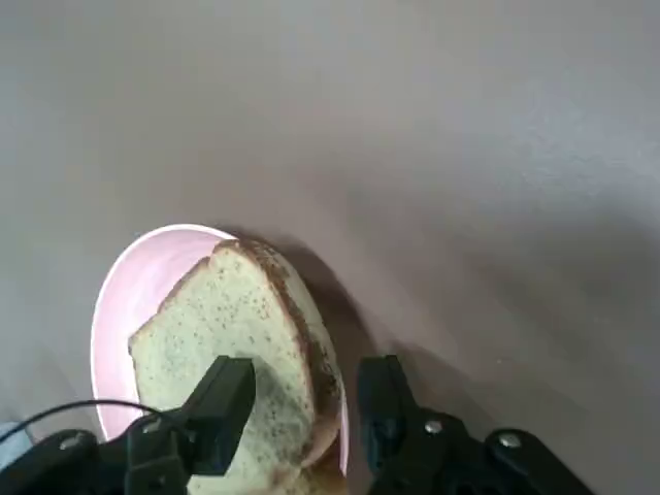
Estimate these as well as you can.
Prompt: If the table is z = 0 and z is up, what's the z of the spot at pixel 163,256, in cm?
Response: It's 1.8 cm up.

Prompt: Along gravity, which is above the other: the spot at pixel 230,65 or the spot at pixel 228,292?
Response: It's the spot at pixel 228,292.

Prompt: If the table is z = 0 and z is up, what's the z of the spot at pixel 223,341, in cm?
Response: It's 5.0 cm up.

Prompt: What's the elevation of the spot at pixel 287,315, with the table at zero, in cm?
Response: It's 5.3 cm up.

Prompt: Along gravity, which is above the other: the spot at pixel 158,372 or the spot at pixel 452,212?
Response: It's the spot at pixel 158,372.

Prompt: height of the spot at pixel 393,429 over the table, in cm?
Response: It's 8.8 cm up.

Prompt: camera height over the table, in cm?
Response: The camera is at 18.4 cm.

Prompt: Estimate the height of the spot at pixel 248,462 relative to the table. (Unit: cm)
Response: It's 5.6 cm up.

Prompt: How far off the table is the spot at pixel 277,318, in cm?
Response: It's 5.4 cm up.

